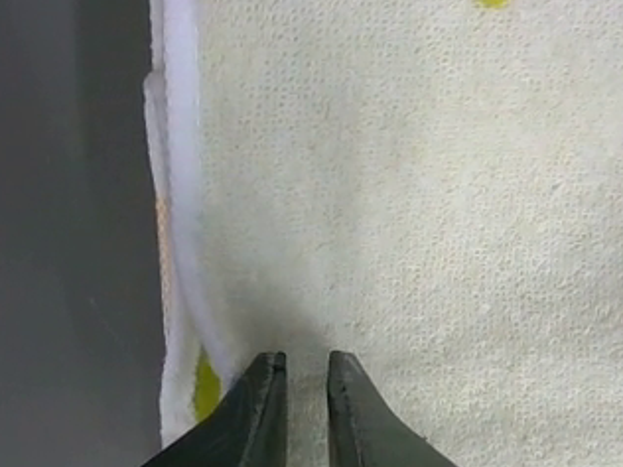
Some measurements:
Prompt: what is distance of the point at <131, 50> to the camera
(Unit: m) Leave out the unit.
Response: 0.144

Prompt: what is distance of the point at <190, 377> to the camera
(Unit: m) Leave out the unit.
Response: 0.140

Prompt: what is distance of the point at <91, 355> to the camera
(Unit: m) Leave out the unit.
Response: 0.158

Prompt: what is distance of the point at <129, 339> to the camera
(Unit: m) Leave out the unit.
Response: 0.159

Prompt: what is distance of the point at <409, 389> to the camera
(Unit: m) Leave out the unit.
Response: 0.151

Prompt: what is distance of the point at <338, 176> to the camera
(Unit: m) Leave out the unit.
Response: 0.137

